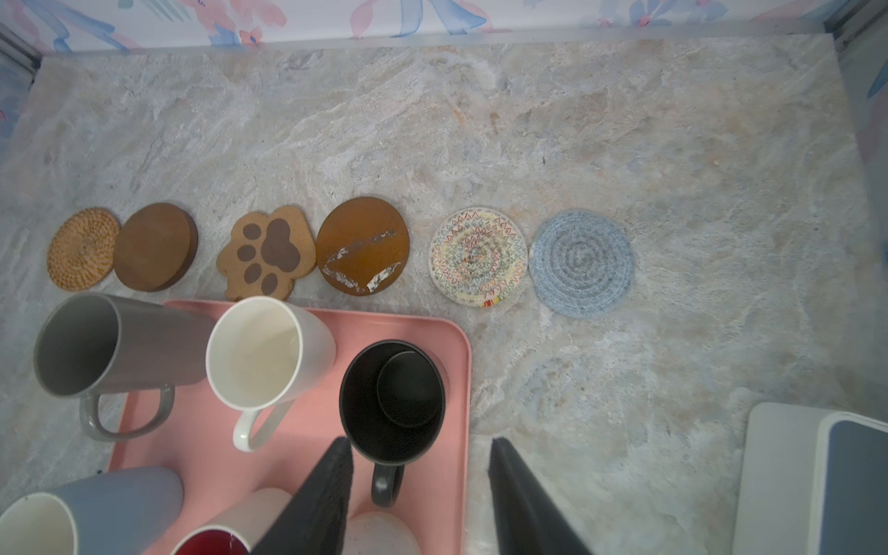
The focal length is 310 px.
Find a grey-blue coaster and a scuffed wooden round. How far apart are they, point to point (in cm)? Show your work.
Grey-blue coaster: pixel (581, 264), depth ≈ 33.0 cm
Scuffed wooden round: pixel (363, 244), depth ≈ 36.2 cm
Gap across the image ≈ 23.9 cm
Depth gap = 36.2 - 33.0 = 3.2 cm
Straight-line distance = sqrt(gap across the image^2 + depth gap^2) = sqrt(23.9^2 + 3.2^2) = 24.1 cm
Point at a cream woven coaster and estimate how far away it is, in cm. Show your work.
Pixel: (478, 257)
Opposite edges: (455, 302), (499, 212)
Apparent size = sqrt((499 - 455)^2 + (302 - 212)^2) = 100 px
Actual size ≈ 10.9 cm
Distance from the camera = focal length * actual size / apparent size = 310 * 10.9 / 100 = 33.8 cm
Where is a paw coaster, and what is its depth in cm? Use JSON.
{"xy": [267, 257], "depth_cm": 37.9}
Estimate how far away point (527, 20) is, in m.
0.406
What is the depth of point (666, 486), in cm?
27.9
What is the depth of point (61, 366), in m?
0.264
